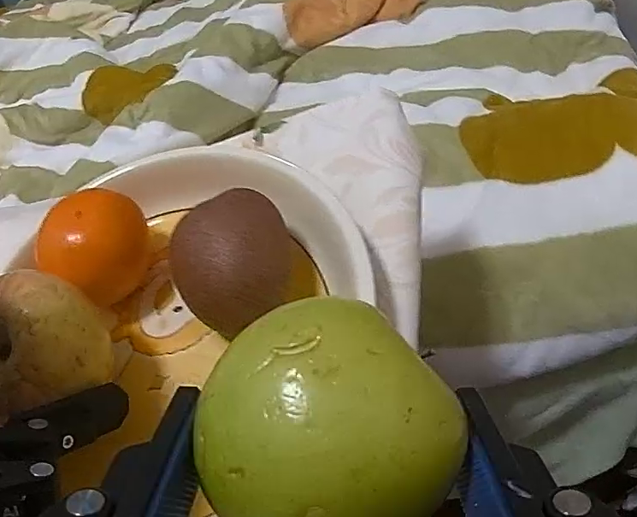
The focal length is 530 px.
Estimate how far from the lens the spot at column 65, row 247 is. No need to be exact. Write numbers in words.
Twenty-two centimetres

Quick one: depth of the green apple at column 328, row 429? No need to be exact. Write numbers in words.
Eight centimetres

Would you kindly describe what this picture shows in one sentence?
A gripper holds a large green fruit over a plate with an orange citrus fruit, a brown fruit-like object and a yellowish fruit, all on bedding with green and white stripes.

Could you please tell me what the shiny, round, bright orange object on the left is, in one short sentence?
It is an orange citrus fruit.

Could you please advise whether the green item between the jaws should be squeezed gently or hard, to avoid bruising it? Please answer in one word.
Gently

